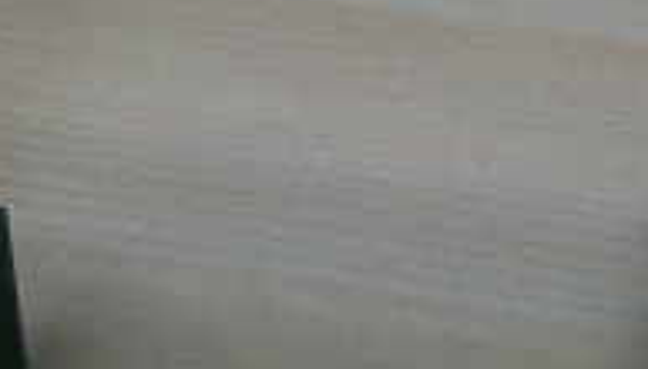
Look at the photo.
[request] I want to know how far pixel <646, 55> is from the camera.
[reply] Roughly 12.4 cm.
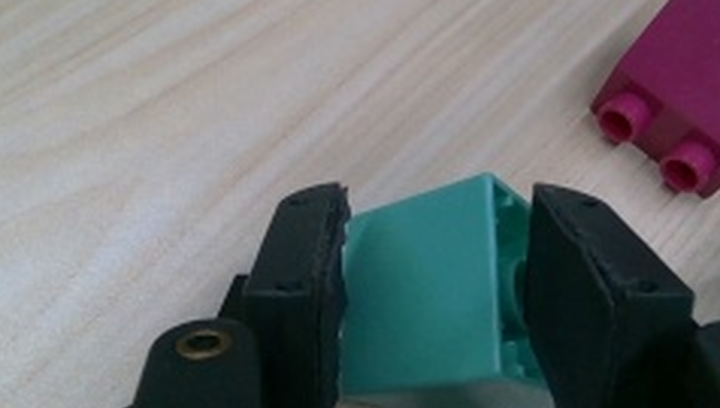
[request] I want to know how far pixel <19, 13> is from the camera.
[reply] Roughly 15.1 cm.
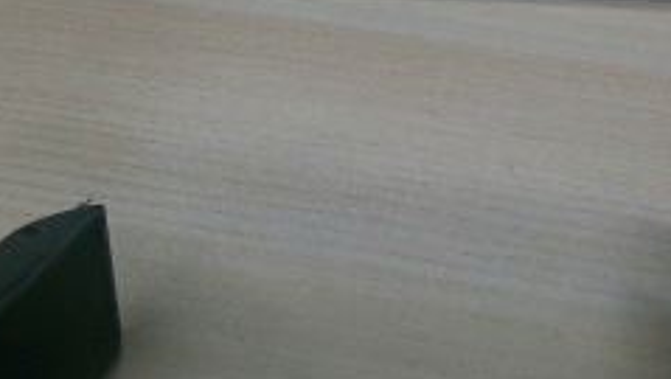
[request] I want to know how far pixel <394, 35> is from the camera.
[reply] Roughly 12.7 cm.
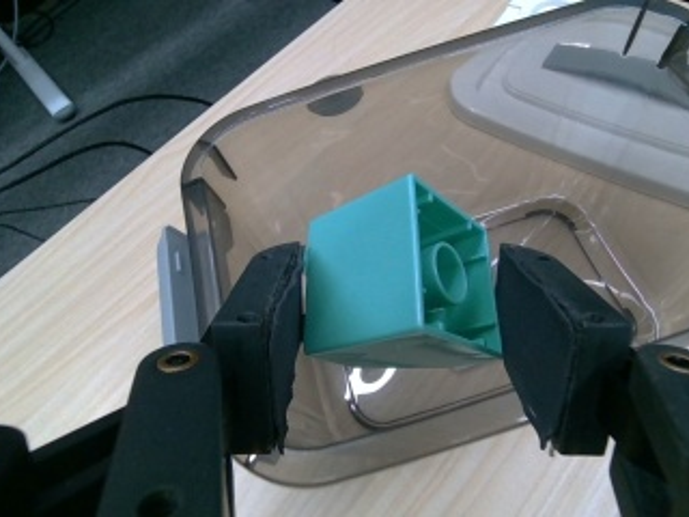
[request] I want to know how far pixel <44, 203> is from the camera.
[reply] Roughly 127.9 cm.
